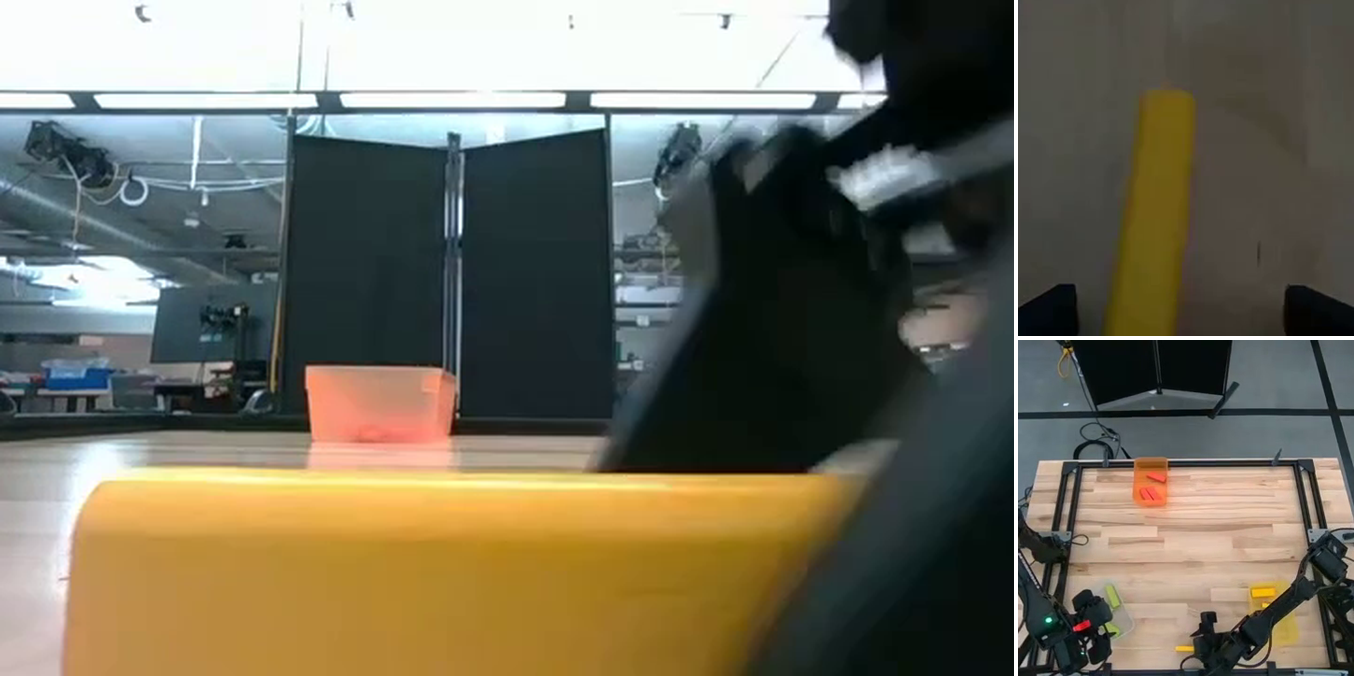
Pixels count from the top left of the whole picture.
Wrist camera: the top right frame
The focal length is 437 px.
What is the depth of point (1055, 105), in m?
0.14
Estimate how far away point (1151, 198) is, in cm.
10.7
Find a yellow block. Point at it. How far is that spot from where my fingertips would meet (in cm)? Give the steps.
Where the fingertips would meet: at (1184, 300), depth: about 10.9 cm
Yellow block: at (1151, 245), depth: about 10.2 cm
Ahead = object depth - fingertip depth = 10.2 - 10.9 = -0.7 cm
Right of the fingertips: about -0.8 cm
Down from the fingertips: about -1.4 cm
Total distance = sqrt(ahead^2 + right^2 + down^2) = sqrt((-0.7)^2 + (-0.8)^2 + (-1.4)^2) = 1.8 cm
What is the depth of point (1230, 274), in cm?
12.1
